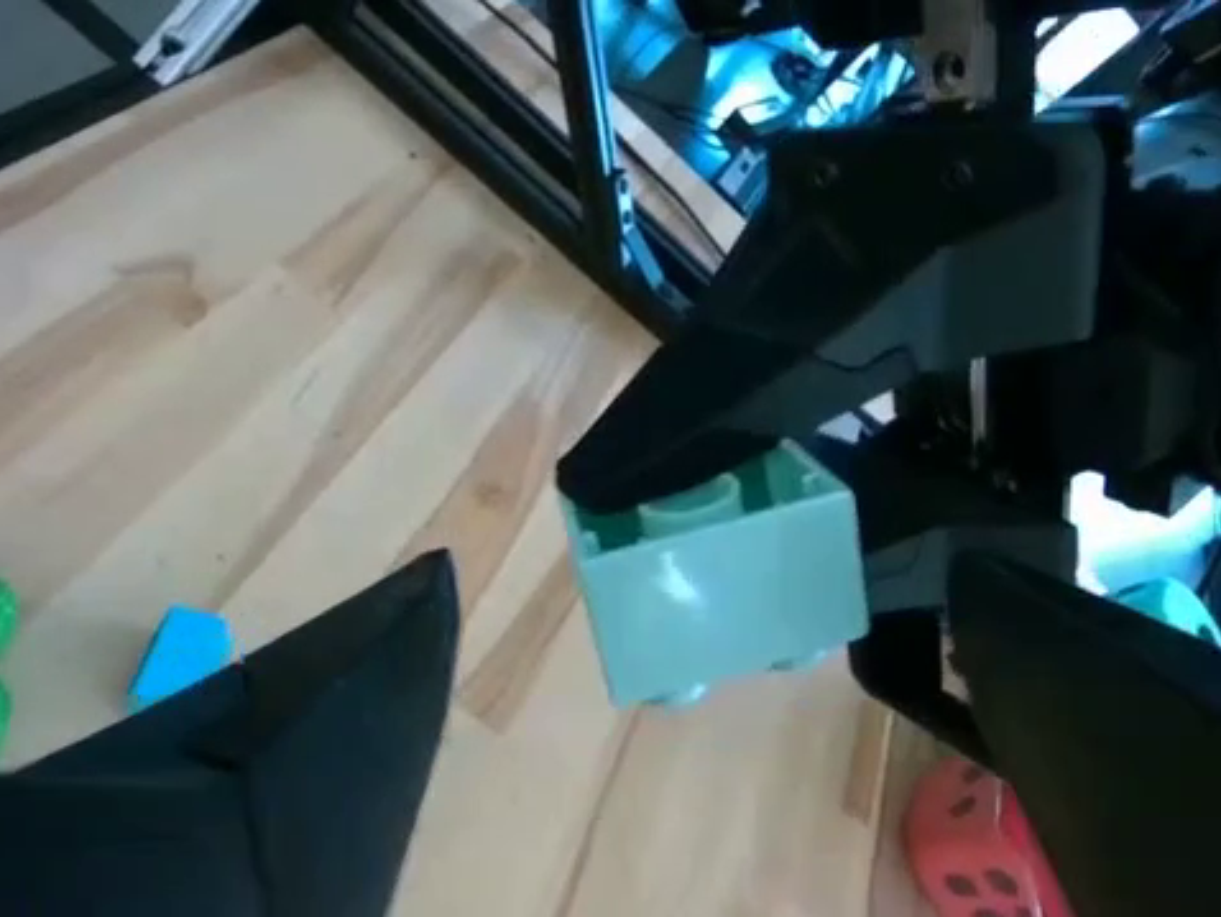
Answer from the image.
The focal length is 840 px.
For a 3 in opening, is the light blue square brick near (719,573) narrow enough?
yes
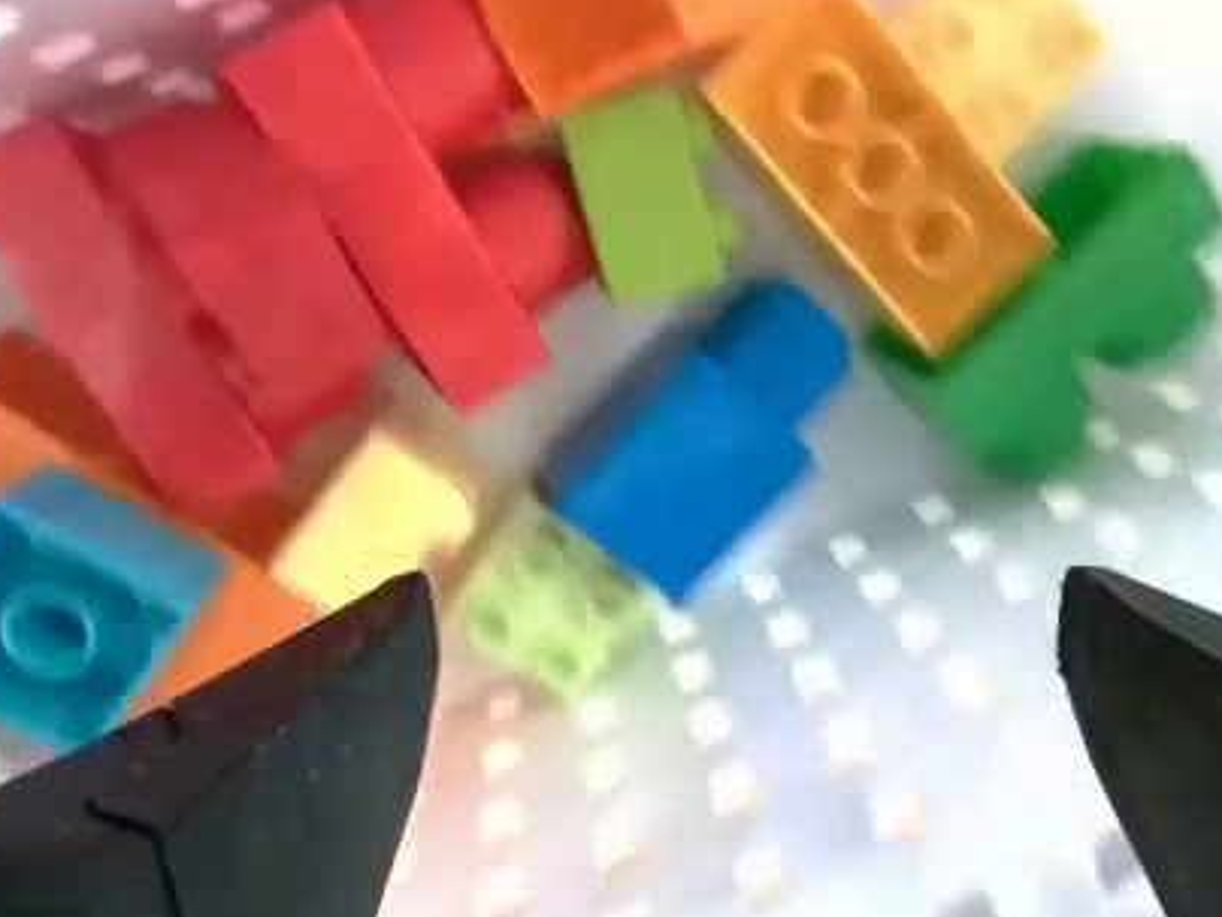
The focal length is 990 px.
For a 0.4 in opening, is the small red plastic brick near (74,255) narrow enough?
no
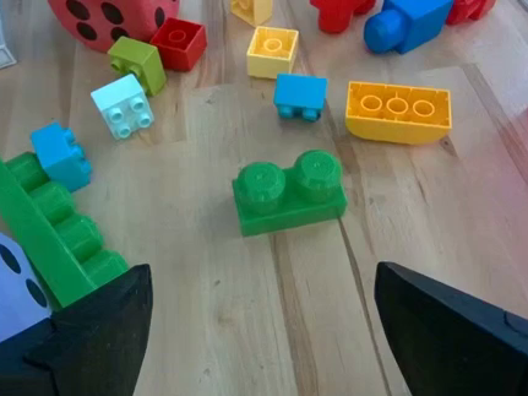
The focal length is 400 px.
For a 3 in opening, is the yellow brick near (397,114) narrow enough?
yes
